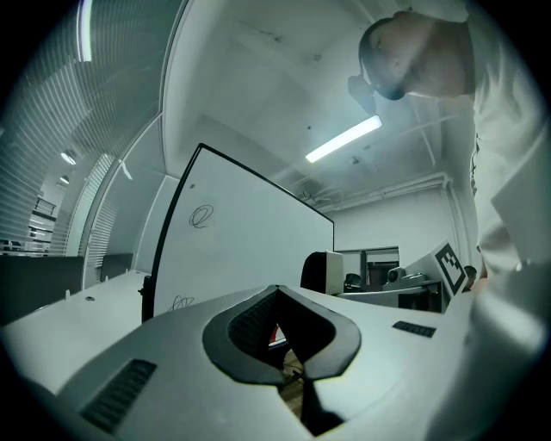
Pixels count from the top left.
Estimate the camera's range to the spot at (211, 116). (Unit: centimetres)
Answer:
209.8
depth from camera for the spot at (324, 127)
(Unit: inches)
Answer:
80.8
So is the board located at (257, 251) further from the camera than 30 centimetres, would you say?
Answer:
Yes.
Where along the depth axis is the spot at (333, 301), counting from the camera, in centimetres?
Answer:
7.5
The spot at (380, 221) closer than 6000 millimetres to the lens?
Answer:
Yes.
